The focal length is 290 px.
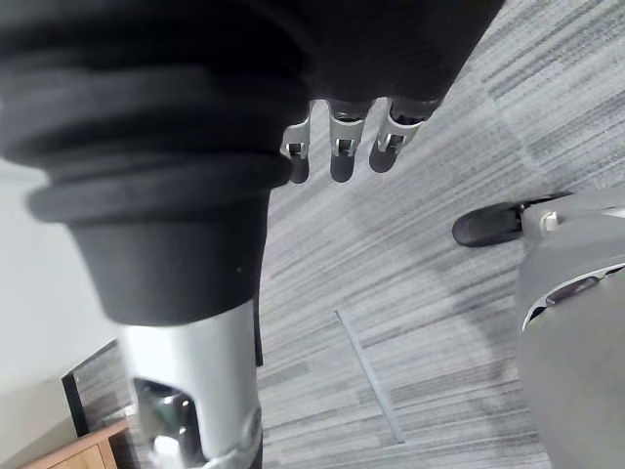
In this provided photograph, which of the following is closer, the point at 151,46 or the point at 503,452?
the point at 151,46

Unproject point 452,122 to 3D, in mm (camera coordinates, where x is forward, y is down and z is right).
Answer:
(580, -242, 293)

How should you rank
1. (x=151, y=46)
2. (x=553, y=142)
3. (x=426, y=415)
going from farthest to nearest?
(x=426, y=415) > (x=553, y=142) > (x=151, y=46)

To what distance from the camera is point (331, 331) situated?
2.709ft

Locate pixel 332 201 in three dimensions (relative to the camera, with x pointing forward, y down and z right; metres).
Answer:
(0.780, -0.116, 0.076)

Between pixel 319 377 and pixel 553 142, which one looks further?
pixel 319 377

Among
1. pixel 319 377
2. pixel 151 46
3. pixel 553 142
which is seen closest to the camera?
pixel 151 46

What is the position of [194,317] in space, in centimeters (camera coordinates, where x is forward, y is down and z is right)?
(5.6, 1.4, -2.1)

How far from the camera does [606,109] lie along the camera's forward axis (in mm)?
434

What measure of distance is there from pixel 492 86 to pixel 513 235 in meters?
0.274

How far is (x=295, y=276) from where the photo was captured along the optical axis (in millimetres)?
931

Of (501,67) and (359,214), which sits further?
(359,214)

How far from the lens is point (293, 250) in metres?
0.925

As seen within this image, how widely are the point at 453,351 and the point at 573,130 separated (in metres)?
0.444

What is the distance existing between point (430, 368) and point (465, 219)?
331 millimetres

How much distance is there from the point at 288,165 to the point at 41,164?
1.71 inches

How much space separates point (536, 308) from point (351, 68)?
216mm

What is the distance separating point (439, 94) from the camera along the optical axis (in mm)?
102

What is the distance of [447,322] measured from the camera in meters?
0.611

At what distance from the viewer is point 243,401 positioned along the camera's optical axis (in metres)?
0.065

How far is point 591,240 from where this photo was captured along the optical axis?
7.73 inches

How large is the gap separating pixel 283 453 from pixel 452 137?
1.137m

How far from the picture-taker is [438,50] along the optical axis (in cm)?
7.9
